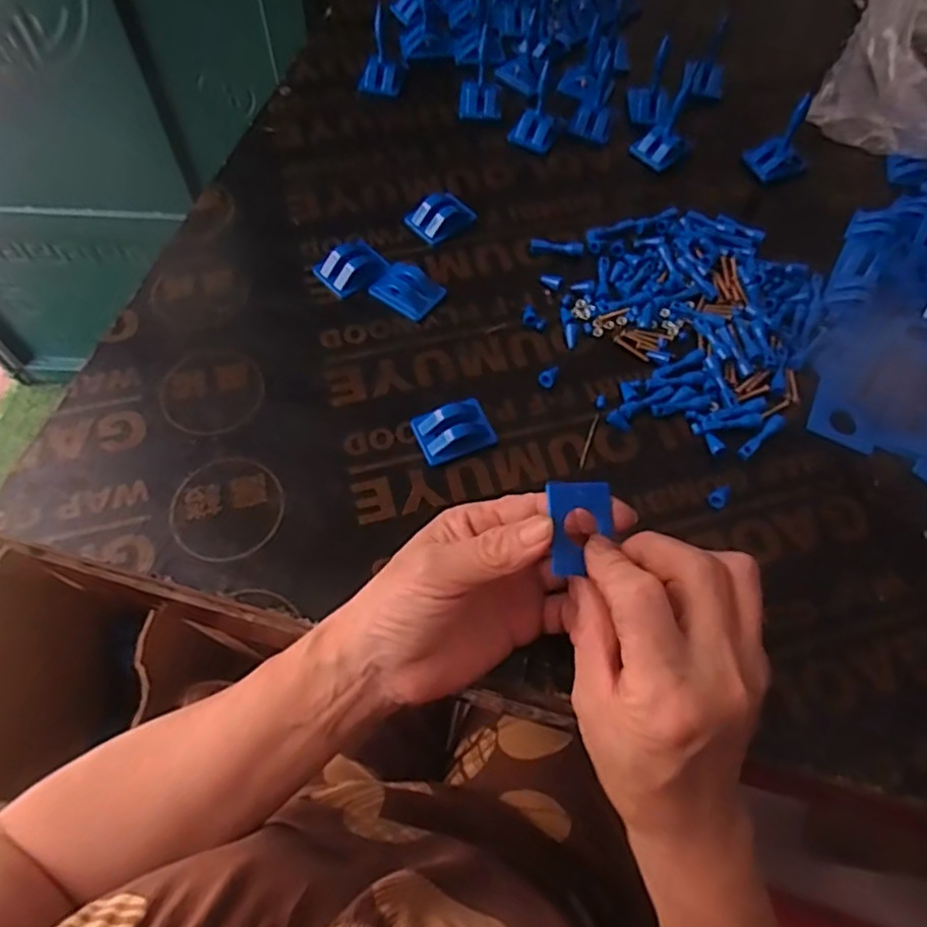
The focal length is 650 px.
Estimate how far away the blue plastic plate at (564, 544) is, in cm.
28.5
